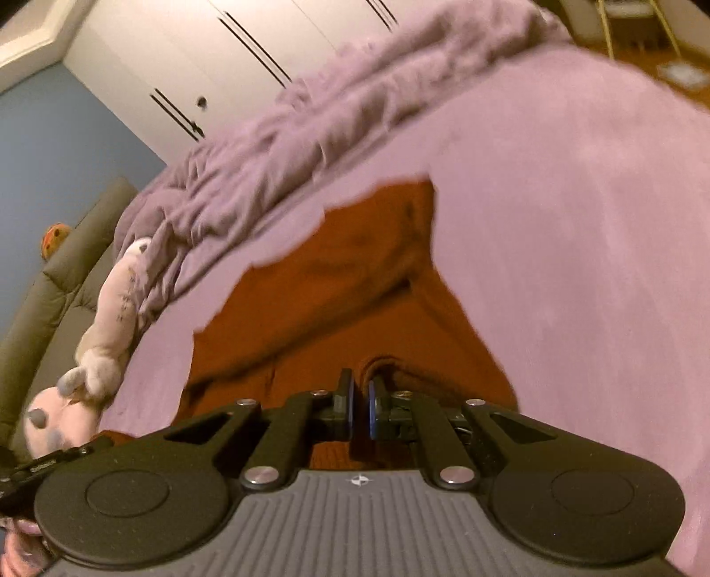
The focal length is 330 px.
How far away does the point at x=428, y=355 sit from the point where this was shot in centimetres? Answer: Maybe 25.5 centimetres.
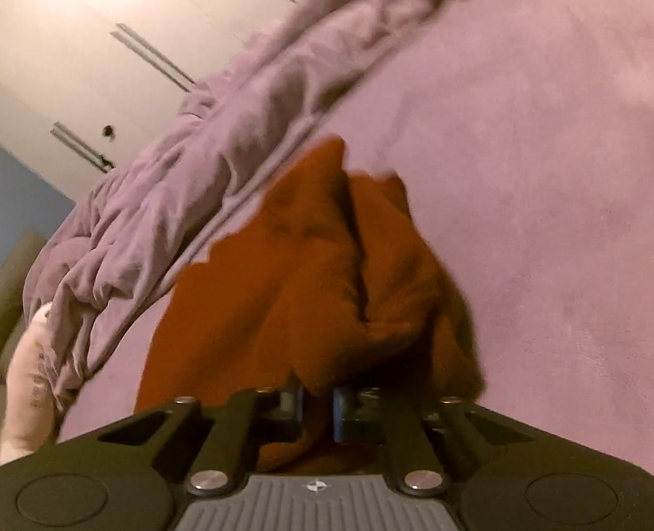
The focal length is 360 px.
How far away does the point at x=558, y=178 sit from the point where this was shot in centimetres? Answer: Maybe 16.0 centimetres.
